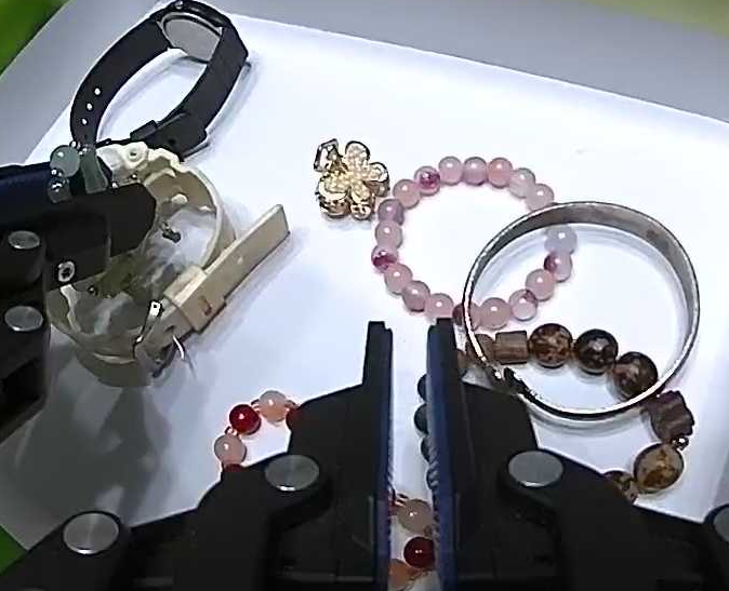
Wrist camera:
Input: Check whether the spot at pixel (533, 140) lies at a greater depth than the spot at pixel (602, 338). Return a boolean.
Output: true
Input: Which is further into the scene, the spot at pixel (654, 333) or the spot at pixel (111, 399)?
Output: the spot at pixel (111, 399)
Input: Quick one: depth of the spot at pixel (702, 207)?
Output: 17.7 cm
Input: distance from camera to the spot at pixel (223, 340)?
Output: 19.5 cm
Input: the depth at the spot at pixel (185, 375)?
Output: 19.2 cm
